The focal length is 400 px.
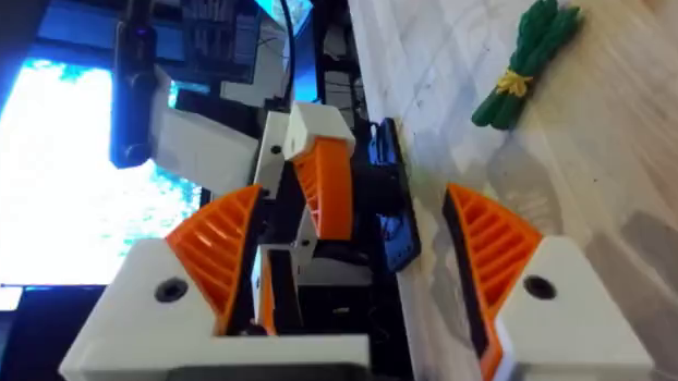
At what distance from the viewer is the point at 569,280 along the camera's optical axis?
0.362 feet

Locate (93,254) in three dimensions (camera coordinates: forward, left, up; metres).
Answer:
(2.944, 1.794, -0.466)

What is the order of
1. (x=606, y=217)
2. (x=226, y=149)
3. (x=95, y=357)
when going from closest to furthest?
(x=95, y=357) < (x=606, y=217) < (x=226, y=149)

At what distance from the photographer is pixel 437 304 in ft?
1.35

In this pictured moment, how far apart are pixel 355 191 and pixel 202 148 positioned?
0.19 metres

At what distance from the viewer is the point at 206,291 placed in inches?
4.69

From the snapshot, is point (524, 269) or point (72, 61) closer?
point (524, 269)

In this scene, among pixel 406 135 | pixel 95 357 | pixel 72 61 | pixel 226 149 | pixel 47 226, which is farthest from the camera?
pixel 72 61

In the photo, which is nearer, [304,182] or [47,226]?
[304,182]

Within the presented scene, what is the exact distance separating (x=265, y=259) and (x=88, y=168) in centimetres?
334.3

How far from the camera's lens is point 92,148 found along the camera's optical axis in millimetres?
3156

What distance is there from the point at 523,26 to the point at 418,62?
0.22 m

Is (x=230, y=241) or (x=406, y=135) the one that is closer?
(x=230, y=241)

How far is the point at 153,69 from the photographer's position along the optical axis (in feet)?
1.03

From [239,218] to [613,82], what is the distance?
0.24m

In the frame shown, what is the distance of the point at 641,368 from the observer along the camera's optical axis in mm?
88

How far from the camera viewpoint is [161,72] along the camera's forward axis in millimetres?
316

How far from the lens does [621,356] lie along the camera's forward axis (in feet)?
0.29

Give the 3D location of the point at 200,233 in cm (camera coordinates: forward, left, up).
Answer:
(14.1, 4.9, -1.5)

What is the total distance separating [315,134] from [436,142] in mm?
230

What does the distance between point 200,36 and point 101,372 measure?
3.18 metres

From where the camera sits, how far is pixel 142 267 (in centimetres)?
12.3

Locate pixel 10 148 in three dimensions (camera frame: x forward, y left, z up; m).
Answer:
(2.911, 2.371, 0.304)
